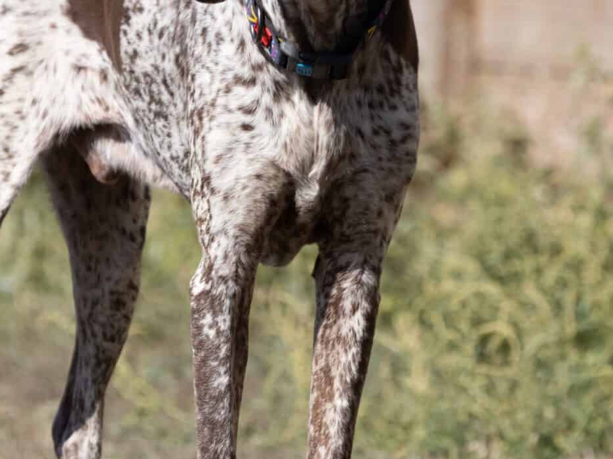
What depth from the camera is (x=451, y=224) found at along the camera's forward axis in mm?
14229

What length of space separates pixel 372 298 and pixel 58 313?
20.5 feet

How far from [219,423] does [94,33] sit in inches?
53.6

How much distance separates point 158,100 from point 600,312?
379 cm

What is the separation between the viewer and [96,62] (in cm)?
925

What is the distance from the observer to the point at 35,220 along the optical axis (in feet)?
51.9

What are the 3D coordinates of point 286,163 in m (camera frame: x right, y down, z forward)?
(-0.04, -0.13, 8.09)

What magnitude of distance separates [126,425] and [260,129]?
4.95m

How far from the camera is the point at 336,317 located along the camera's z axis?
839 cm

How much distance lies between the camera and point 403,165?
828 centimetres

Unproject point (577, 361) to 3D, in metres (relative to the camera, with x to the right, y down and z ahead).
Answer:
(0.77, 0.38, 12.07)

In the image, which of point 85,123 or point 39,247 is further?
point 39,247

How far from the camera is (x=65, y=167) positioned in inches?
387

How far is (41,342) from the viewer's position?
14.7 m

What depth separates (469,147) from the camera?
14.8 metres

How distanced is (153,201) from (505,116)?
1666mm

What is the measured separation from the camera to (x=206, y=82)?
827 centimetres

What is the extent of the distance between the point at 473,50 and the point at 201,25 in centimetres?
702

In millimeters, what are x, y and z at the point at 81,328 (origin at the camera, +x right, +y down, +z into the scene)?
(-520, 229, 9775)
